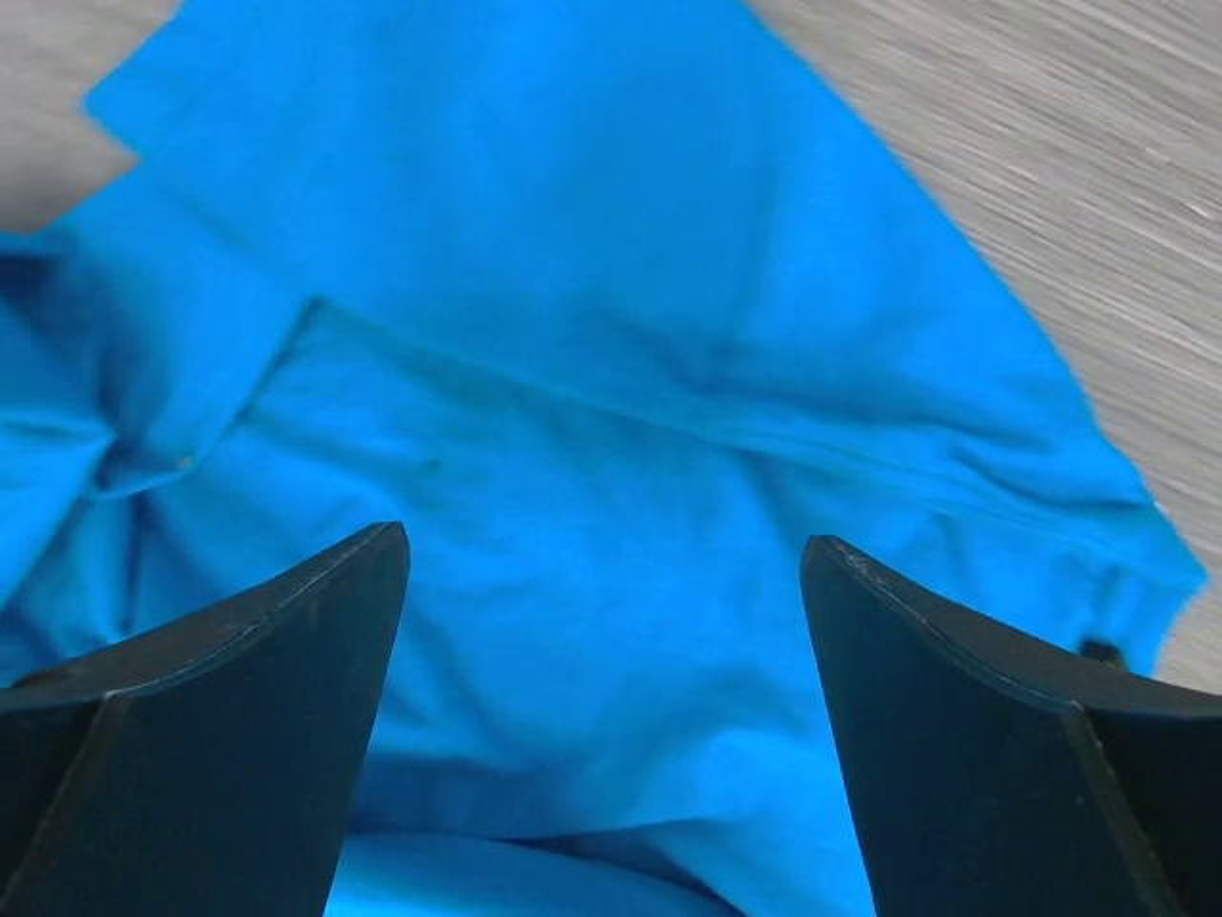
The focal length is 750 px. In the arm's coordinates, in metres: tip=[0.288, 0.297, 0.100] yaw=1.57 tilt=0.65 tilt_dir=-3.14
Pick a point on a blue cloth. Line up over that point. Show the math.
Blue cloth: at (558, 285)
Spot straight below the gripper: (605, 457)
Gap right in the picture: about -0.014 m
Gap up in the picture: about 0.051 m
Picture right, in the arm's axes = (cos(yaw), sin(yaw)) = (cos(1.57), sin(1.57)) = (0.001, 1.000)
Picture up, in the arm's axes = (-sin(yaw), cos(yaw)) = (-1.000, 0.001)
Move = gap right * picture right + gap up * picture up = -0.014 * (0.001, 1.000) + 0.051 * (-1.000, 0.001) = (-0.051, -0.014) m
Target = tip + move = (0.288, 0.297) + (-0.051, -0.014) = (0.237, 0.283) m
Length of the move = sqrt((-0.051)^2 + (-0.014)^2) = 0.053 m
Lined up before the move (within 0.02 m)? 0.053 >= 0.02, so no
